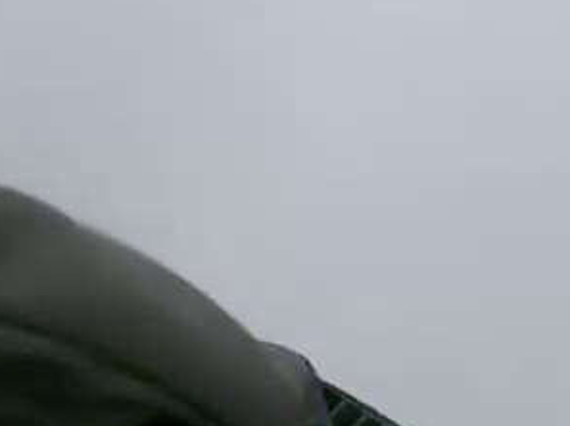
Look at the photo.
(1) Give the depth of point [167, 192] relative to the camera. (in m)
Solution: 0.474 m.
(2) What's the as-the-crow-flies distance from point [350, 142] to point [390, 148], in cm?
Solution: 2.1 cm.
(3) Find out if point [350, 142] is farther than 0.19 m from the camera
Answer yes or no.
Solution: Yes.
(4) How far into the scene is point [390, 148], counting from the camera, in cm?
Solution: 44.1 cm.
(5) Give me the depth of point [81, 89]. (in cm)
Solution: 47.2 cm.
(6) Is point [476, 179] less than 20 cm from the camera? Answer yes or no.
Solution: No.
